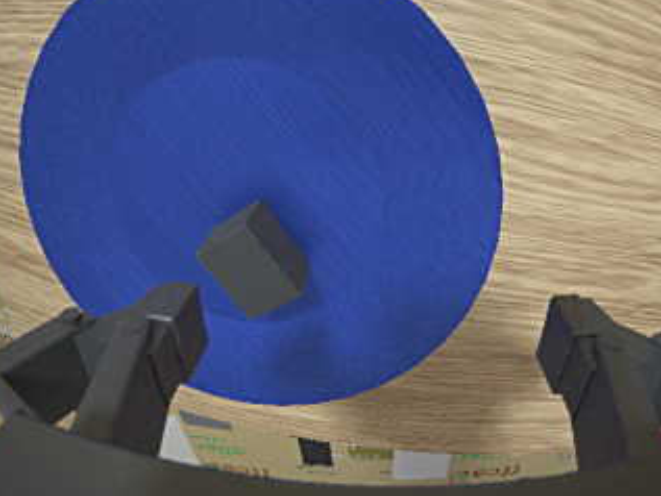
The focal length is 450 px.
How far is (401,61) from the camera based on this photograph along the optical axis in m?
0.147

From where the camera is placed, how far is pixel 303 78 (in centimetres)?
16.3

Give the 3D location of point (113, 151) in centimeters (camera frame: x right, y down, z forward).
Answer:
(-10.2, -4.1, 18.8)

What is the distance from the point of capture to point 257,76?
16.5 centimetres

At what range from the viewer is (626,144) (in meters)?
0.165

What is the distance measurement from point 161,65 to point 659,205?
0.240m

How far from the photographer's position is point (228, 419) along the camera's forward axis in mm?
278

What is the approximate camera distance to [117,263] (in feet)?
0.703

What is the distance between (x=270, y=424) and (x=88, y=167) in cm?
18.7

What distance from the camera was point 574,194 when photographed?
0.588ft

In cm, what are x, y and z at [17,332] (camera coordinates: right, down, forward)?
(-22.9, 7.1, 27.2)

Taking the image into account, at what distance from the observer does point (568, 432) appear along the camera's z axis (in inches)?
10.36

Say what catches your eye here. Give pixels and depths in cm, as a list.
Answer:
- block (255, 261): 17.5 cm
- plate (284, 124): 17.3 cm
